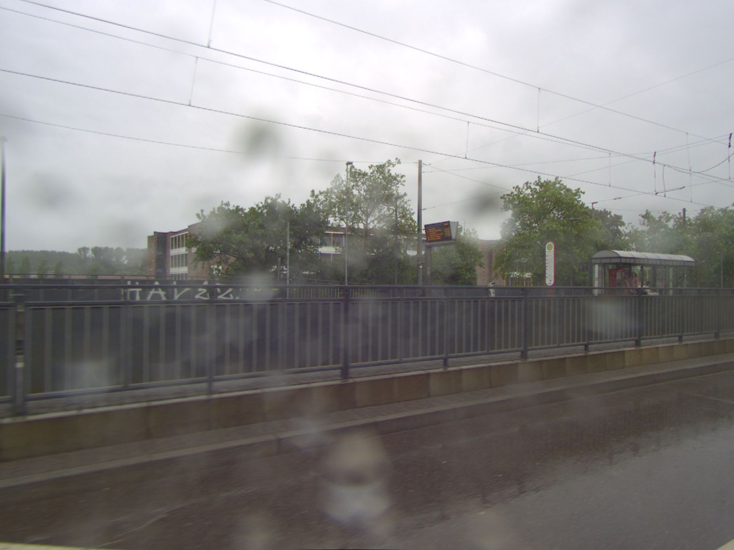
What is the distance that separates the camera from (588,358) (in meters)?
6.96

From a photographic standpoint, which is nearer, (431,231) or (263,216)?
(431,231)

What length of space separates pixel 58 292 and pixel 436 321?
503 inches

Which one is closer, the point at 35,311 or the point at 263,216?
the point at 35,311

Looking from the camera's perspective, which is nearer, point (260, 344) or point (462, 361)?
point (260, 344)

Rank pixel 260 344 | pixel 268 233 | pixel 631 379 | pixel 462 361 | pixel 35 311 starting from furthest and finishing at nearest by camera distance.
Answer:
1. pixel 268 233
2. pixel 35 311
3. pixel 631 379
4. pixel 462 361
5. pixel 260 344

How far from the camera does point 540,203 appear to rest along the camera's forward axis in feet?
144

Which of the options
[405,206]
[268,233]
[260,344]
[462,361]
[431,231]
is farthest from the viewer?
[405,206]

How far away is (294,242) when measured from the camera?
36.6 m

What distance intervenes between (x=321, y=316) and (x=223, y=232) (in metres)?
27.0

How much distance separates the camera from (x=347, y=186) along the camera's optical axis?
36.3 meters

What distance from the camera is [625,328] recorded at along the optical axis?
303 inches

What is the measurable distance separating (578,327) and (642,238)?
6205 centimetres

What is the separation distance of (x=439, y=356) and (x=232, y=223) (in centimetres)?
2961

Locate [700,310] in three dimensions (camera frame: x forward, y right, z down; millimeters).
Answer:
(9009, 6482, 678)

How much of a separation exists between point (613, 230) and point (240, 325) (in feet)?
227

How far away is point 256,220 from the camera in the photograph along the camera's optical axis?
98.6 ft

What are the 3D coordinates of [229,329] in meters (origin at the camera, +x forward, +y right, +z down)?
(4.19, -1.29, 0.49)

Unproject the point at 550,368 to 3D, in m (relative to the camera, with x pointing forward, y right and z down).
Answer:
(6.41, 2.56, 1.26)

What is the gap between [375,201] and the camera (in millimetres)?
35837

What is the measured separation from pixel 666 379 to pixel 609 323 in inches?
42.7

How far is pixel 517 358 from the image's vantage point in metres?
6.11

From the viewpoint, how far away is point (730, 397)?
9.87m
